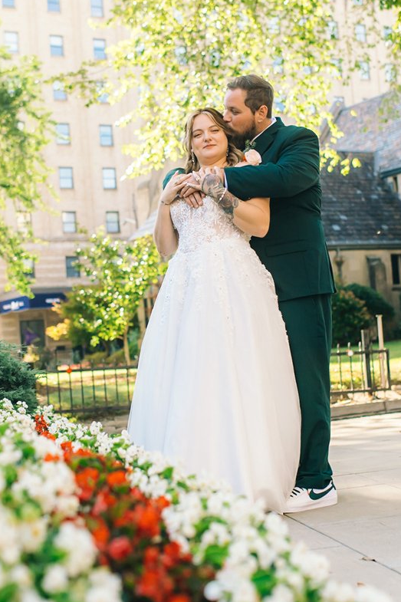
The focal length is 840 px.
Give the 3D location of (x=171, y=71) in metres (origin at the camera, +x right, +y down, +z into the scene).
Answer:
(-0.61, -4.81, 17.42)

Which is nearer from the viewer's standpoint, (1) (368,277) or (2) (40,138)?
(2) (40,138)

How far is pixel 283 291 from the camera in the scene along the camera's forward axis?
5.54 metres

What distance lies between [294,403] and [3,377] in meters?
3.37

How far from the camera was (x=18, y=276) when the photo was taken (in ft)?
83.3

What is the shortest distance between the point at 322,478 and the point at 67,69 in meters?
50.8

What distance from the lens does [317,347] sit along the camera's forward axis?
5536 mm

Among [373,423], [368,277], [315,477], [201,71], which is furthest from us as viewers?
[368,277]

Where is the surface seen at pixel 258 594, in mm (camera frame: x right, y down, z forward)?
(129, 652, 1889)

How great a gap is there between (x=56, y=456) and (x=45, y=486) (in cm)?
79

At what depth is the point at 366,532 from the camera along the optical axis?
15.4ft

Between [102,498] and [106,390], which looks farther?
[106,390]

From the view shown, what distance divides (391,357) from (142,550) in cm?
1945

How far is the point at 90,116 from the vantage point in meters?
53.1

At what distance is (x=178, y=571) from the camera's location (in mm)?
2095

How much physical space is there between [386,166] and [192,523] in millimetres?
40732

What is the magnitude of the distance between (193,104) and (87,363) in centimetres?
1250

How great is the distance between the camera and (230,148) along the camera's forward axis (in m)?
5.64

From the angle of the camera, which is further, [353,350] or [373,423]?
[353,350]

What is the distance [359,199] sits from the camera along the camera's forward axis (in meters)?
39.3

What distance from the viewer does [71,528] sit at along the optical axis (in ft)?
6.09

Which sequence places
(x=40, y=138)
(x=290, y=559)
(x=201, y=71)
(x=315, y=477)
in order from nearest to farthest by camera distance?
1. (x=290, y=559)
2. (x=315, y=477)
3. (x=201, y=71)
4. (x=40, y=138)

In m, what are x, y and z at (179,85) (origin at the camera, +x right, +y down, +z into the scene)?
(-0.45, -4.46, 17.21)
